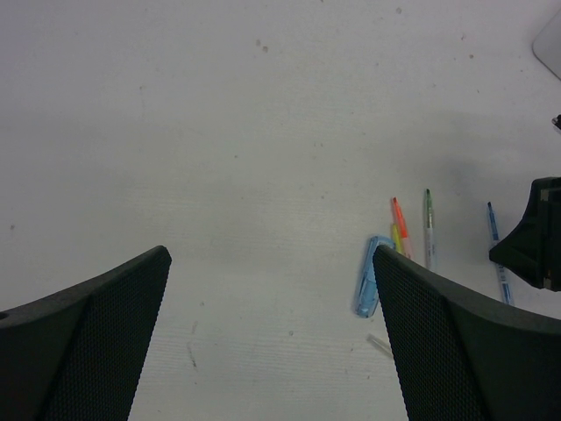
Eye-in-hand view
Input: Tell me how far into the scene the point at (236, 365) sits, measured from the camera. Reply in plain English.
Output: The point at (236, 365) appears at a camera distance of 329 millimetres.
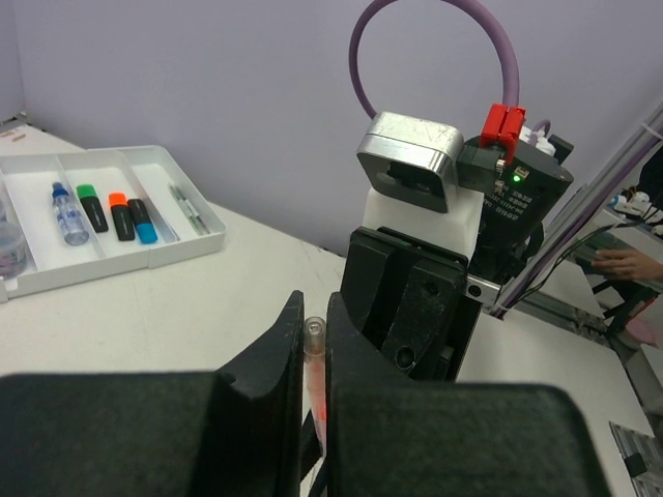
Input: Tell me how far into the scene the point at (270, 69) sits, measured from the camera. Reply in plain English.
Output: The point at (270, 69) appears at a camera distance of 667 millimetres.
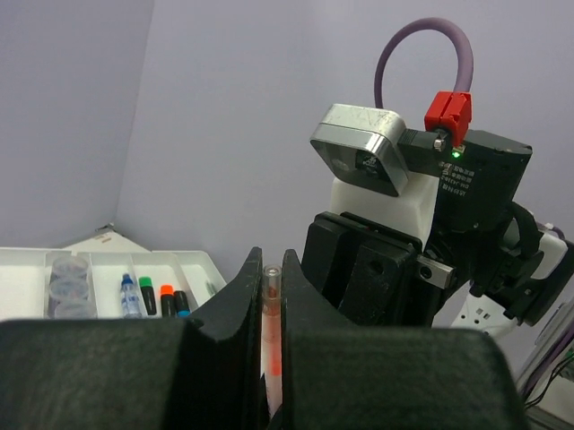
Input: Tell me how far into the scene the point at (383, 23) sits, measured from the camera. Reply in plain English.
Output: The point at (383, 23) appears at a camera distance of 642 millimetres.
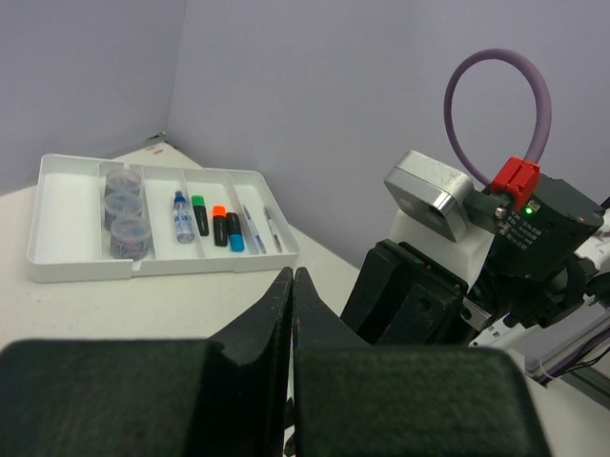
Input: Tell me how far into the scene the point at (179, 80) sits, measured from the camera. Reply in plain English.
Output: The point at (179, 80) appears at a camera distance of 875 millimetres.
